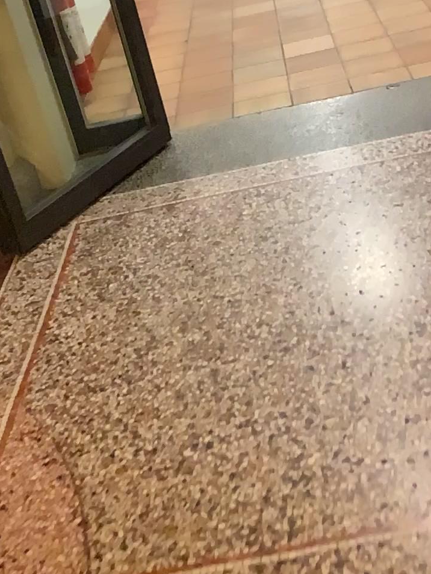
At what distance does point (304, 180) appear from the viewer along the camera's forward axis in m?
3.18

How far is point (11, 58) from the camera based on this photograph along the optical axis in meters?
3.39

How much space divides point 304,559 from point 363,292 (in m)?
0.88

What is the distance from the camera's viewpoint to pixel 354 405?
6.99 feet

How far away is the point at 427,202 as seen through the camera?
284 centimetres

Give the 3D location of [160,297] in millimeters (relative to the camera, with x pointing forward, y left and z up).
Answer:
(2743, 154, -28)

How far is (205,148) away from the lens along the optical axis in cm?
360

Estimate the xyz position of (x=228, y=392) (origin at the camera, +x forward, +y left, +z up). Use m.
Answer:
(2.28, -0.03, -0.24)

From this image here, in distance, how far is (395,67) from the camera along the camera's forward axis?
3913 millimetres

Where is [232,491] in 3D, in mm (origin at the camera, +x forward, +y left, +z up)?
(1994, -36, -408)

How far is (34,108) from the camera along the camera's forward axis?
11.5 feet

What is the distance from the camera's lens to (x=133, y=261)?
2975mm

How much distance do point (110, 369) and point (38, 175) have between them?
1.24m

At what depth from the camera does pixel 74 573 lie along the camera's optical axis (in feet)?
6.26
